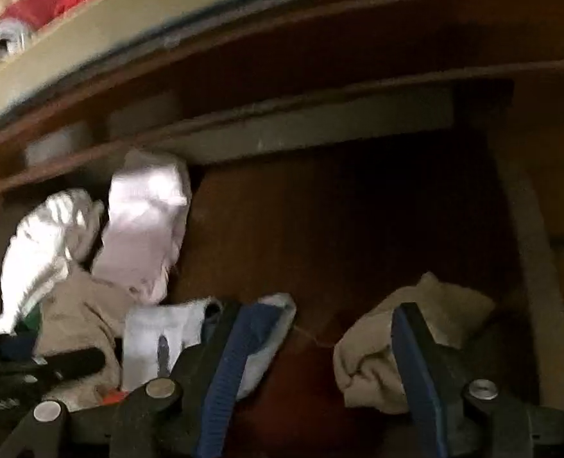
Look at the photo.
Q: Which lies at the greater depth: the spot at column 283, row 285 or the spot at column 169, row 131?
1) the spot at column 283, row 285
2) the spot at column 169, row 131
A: 1
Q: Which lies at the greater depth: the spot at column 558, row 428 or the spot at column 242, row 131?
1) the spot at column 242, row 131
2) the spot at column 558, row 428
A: 1
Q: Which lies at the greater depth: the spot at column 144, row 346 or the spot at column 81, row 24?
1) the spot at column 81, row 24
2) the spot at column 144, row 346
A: 2
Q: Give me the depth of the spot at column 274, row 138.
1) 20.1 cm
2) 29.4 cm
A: 2
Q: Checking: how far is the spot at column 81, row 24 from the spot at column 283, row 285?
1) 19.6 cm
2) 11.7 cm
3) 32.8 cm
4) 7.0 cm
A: 1
